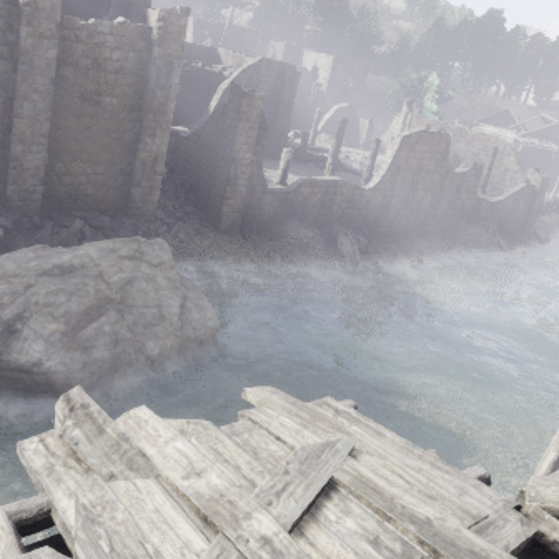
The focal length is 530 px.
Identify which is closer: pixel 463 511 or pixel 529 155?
pixel 463 511

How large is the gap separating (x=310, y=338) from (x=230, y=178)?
29.4 feet

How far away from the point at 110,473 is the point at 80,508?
503mm

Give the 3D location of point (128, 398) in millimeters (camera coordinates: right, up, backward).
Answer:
(-4265, -3257, -15160)

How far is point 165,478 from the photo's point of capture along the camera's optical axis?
5.43m

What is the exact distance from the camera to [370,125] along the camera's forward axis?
53.3 metres

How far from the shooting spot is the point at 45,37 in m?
17.9

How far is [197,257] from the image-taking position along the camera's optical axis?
24214 mm

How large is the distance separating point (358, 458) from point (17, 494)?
8.60 meters

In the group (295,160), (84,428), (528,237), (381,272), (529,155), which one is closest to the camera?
(84,428)

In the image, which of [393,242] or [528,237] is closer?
[393,242]

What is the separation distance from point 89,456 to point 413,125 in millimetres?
52018

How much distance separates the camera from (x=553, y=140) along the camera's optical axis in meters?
70.3

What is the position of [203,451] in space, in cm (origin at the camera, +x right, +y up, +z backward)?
(-83, -180, -591)

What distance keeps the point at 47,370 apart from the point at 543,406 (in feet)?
58.9

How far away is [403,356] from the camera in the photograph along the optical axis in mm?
22429

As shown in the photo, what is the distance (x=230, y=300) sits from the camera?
2237 centimetres

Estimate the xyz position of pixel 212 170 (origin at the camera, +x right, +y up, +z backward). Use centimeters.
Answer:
(-354, 575, -2701)

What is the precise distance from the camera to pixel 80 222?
21339 millimetres

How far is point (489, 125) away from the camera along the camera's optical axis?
78122mm

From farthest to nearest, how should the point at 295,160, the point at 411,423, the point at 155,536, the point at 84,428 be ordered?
the point at 295,160 → the point at 411,423 → the point at 84,428 → the point at 155,536

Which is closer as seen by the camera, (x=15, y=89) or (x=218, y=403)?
(x=218, y=403)

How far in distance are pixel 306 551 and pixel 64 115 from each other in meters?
19.5
